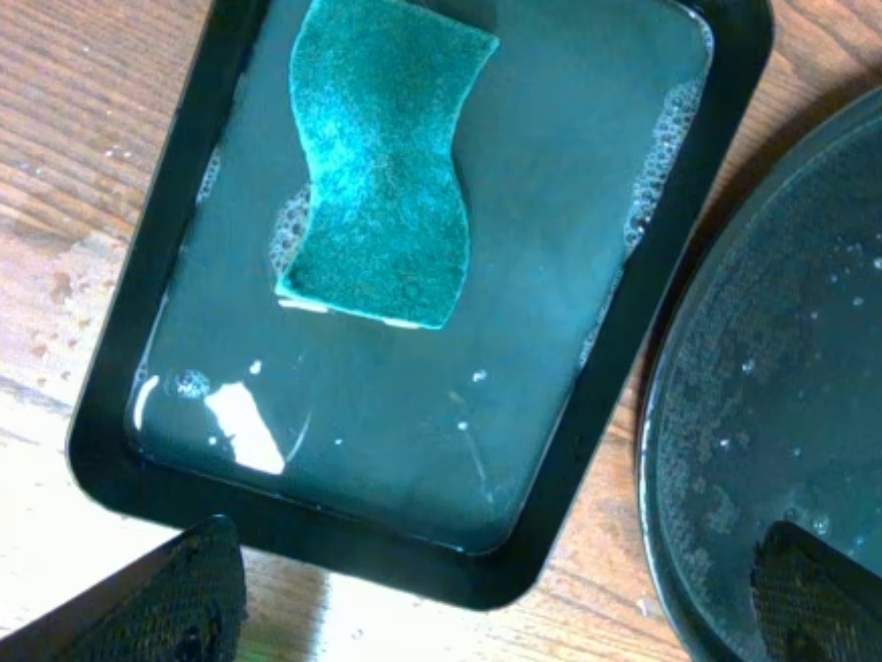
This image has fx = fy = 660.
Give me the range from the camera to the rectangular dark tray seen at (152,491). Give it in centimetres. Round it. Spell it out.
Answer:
Twenty-six centimetres
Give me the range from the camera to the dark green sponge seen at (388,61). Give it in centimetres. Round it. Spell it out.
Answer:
Twenty-four centimetres
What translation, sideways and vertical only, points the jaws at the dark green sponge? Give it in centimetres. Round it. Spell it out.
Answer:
Left by four centimetres / up by five centimetres
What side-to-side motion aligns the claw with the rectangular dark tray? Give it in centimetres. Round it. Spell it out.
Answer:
Left by fourteen centimetres
